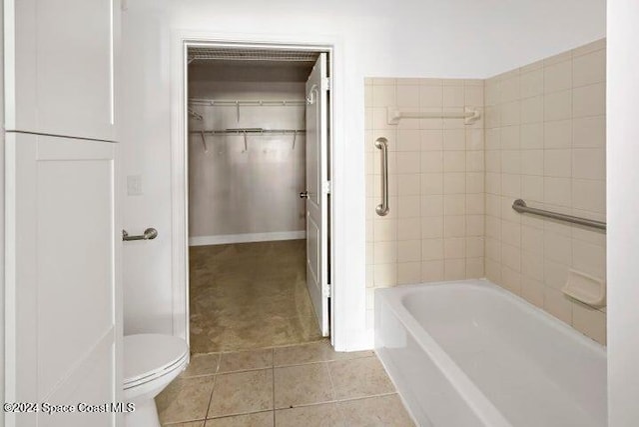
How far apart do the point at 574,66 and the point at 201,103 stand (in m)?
4.52

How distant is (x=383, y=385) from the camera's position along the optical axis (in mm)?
1942

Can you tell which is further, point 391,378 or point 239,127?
point 239,127

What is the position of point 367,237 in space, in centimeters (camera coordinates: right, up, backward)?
(32, -16, -230)

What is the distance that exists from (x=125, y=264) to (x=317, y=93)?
168 cm

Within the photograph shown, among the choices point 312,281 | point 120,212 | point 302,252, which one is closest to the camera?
point 120,212

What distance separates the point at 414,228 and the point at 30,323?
81.9 inches

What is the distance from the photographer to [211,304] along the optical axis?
3.17m

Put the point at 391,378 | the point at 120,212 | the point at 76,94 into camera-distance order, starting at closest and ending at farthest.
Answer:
the point at 76,94 < the point at 120,212 < the point at 391,378

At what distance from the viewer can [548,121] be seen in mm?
1902

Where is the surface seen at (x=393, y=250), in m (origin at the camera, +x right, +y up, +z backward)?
(0.49, -0.24, -2.34)

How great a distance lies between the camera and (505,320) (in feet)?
7.00

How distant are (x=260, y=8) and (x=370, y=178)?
4.01 feet

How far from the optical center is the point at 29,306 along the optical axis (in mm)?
647

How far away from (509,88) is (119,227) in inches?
88.1

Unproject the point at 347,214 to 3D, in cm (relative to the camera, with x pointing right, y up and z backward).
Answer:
(18, -1, -227)

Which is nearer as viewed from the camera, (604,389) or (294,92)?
(604,389)

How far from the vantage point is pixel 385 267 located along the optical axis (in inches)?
92.0

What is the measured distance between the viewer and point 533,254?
2076 mm

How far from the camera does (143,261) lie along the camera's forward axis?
2.09 meters

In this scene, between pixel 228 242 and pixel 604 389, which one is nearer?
pixel 604 389

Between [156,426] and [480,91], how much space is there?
8.61 feet

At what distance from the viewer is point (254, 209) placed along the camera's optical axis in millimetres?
5449
